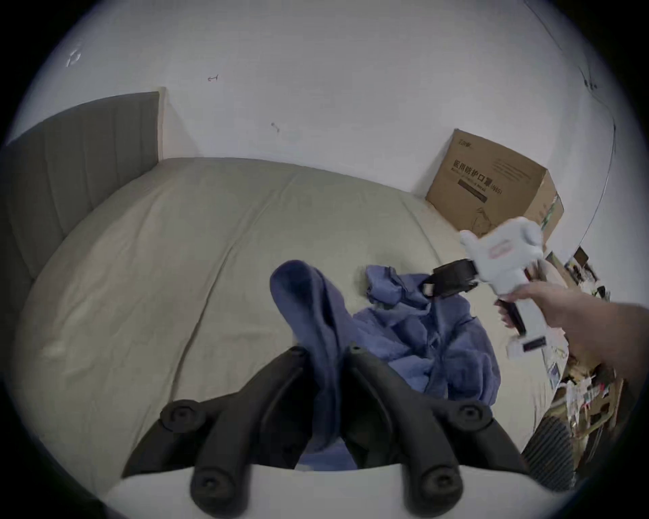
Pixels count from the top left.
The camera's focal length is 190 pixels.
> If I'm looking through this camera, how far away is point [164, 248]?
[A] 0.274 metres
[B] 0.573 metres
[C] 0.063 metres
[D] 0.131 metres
A
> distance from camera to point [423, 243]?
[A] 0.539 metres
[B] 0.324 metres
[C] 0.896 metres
A
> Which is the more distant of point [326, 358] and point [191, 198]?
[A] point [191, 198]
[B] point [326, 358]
A
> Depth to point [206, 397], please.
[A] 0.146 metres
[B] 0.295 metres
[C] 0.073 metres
A
